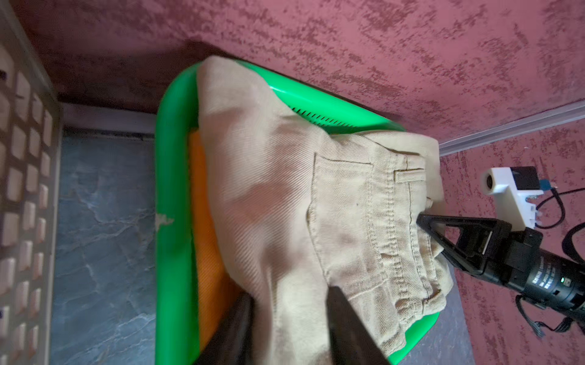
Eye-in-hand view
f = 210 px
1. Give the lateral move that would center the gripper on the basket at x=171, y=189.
6.8 centimetres to the left.
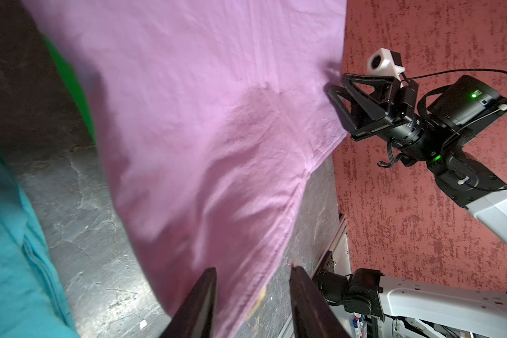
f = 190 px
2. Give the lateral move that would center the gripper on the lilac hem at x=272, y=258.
1.0 centimetres to the right.
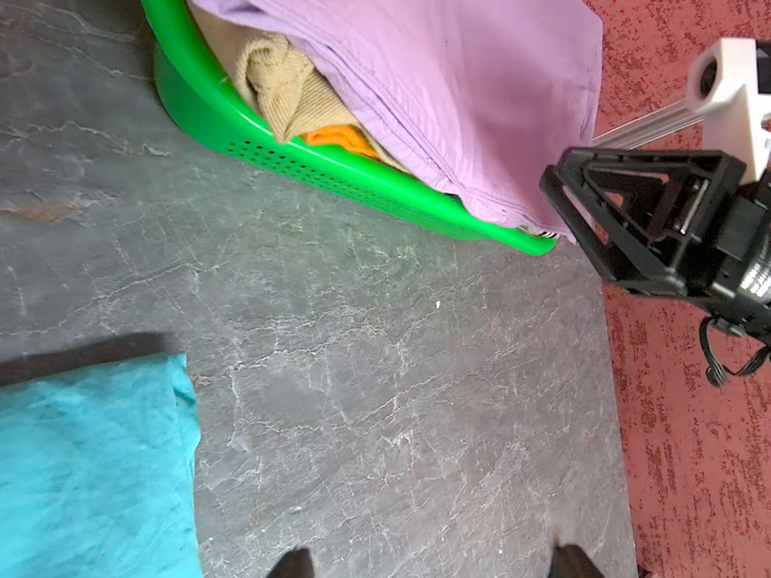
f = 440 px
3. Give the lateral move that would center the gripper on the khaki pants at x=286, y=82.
6.6 centimetres to the left.
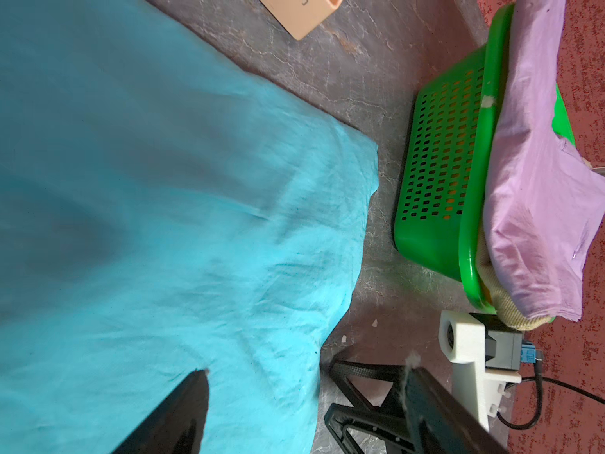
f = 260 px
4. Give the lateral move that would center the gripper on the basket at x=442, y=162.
12.7 centimetres to the right.
